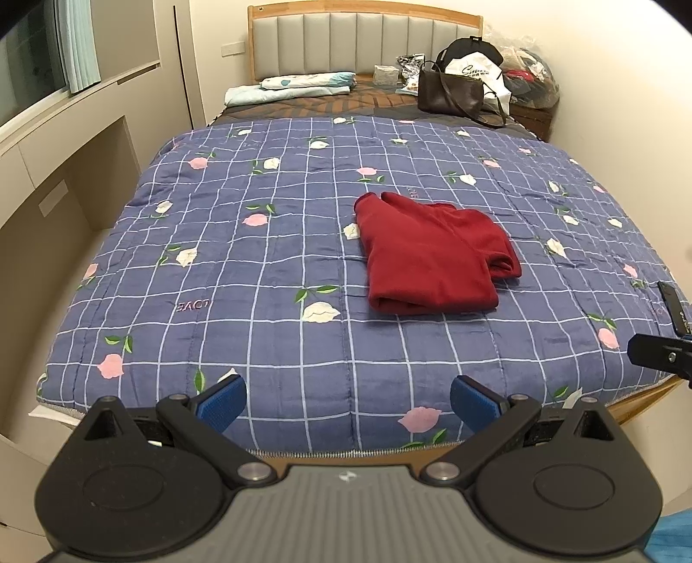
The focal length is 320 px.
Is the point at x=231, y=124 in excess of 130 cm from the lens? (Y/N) N
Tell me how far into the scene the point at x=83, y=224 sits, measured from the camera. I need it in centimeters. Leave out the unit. 139.4
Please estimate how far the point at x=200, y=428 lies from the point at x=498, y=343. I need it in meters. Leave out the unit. 0.445
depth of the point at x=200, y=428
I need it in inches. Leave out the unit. 3.0
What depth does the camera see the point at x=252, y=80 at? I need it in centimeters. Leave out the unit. 166.5
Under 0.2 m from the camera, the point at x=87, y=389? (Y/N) N
